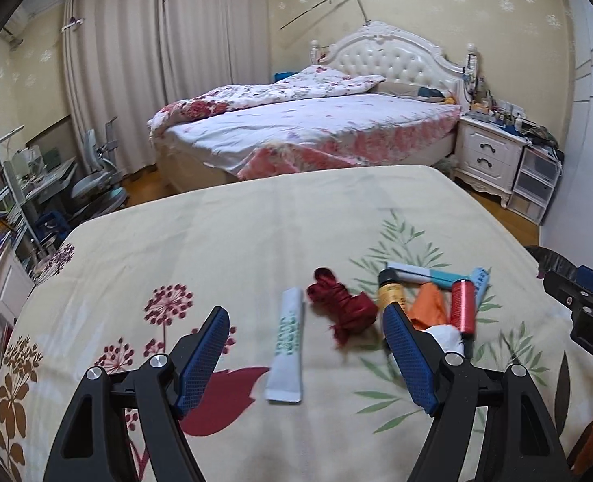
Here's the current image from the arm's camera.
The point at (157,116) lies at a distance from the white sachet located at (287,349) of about 186 cm.
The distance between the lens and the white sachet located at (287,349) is 17 cm.
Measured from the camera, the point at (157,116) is 141 cm away.
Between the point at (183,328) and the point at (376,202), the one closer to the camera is the point at (183,328).
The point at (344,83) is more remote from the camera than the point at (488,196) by 27 cm.
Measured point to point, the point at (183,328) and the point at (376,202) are 29 cm apart.
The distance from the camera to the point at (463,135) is 140 cm.
